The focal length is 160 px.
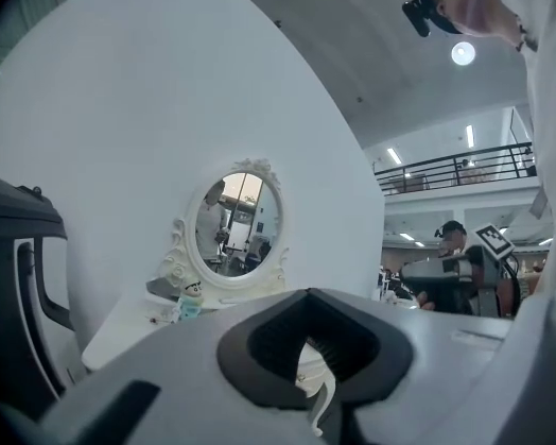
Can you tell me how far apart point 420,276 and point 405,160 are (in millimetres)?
6588

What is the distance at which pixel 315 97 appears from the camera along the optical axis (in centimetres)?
119.3

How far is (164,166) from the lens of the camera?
669 mm

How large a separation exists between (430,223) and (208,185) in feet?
15.571

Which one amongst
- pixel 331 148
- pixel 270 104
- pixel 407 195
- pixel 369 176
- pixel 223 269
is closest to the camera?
pixel 223 269

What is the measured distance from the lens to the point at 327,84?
3.665 m

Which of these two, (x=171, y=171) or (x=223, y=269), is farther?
(x=223, y=269)

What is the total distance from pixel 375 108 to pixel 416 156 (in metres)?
2.301

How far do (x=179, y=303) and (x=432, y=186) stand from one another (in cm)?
462.9

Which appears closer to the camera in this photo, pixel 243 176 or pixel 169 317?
pixel 169 317

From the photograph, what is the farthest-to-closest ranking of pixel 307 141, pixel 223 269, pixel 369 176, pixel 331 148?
1. pixel 369 176
2. pixel 331 148
3. pixel 307 141
4. pixel 223 269

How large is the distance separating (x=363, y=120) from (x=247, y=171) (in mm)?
5322

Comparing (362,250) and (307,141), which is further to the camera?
(362,250)

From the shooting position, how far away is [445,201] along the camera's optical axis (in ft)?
7.186

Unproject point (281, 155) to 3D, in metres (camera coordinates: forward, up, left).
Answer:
(1.003, 0.442, -0.017)

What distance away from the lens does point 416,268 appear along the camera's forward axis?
0.606ft

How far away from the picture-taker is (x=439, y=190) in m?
2.269

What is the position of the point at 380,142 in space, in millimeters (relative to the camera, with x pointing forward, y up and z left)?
(4468, 2795, -3518)

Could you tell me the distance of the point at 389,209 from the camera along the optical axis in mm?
3353

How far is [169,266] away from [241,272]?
35.8 centimetres

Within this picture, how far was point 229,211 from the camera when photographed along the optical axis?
87.2cm

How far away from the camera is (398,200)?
3.136m

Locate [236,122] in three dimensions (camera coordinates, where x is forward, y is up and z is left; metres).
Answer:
(0.842, 0.580, 0.262)
